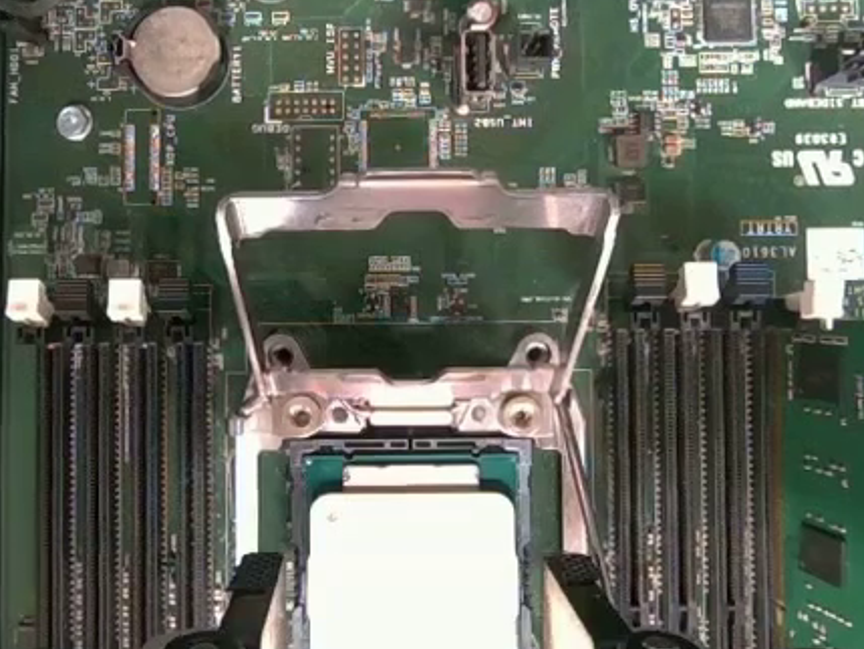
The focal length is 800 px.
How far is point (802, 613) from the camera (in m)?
0.16
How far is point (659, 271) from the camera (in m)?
0.17
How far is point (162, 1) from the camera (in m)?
0.18
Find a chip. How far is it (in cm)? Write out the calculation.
Pixel: (726, 11)
Endpoints: (701, 18), (754, 18)
Span in pixels = 754 − 701 = 53 px
True span ≈ 1.2 cm
Depth = focal length × true span / span in pixels = 800 × 1.2 / 53 = 18.1 cm
